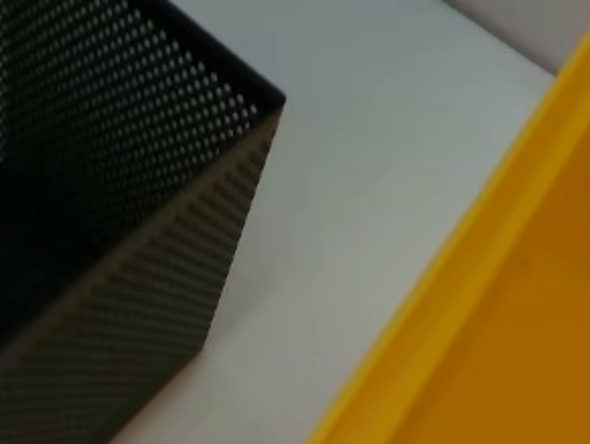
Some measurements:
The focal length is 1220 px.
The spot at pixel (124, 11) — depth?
24.7 centimeters
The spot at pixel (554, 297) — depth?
33.6 centimeters
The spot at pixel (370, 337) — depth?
32.7 centimeters
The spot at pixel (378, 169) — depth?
35.4 centimeters
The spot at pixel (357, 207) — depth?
34.6 centimeters
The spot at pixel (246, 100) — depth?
24.4 centimeters
